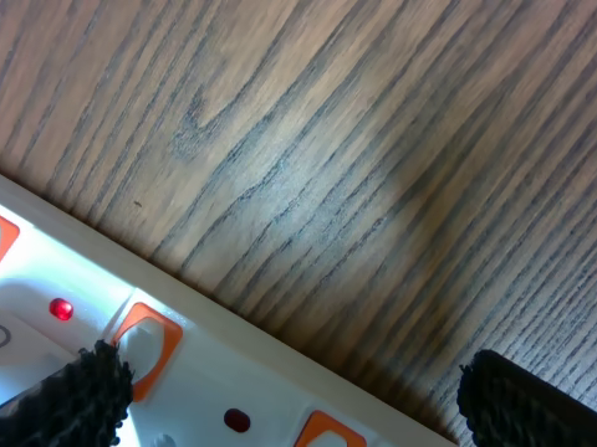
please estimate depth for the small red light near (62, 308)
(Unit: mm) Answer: The small red light near (62, 308) sits about 106 millimeters away.
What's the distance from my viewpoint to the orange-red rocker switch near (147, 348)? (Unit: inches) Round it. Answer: 4 inches from the camera.
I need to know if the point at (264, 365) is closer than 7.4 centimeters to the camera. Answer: Nope
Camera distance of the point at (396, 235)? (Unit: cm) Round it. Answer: 11 centimeters, roughly.
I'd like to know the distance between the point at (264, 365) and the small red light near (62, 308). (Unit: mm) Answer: Estimated: 55 millimeters.
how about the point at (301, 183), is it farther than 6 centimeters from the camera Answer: Yep
